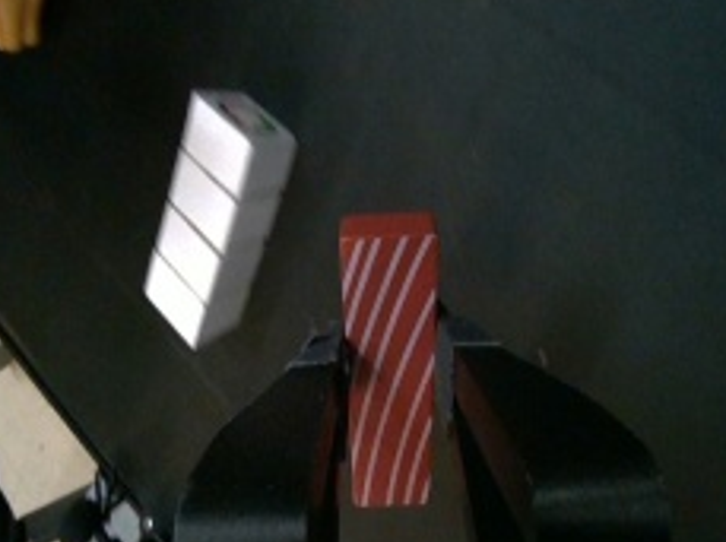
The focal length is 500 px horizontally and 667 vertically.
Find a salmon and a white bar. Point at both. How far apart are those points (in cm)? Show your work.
Salmon: pixel (388, 353), depth: about 12.6 cm
White bar: pixel (220, 210), depth: about 24.7 cm
Gap in the image plane: about 8.7 cm
Depth gap = 24.7 - 12.6 = 12.1 cm
Total distance = sqrt(gap in the image plane^2 + depth gap^2) = sqrt(8.7^2 + 12.1^2) = 14.9 cm
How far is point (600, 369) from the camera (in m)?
0.201
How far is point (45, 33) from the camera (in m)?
0.350
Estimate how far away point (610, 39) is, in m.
0.184
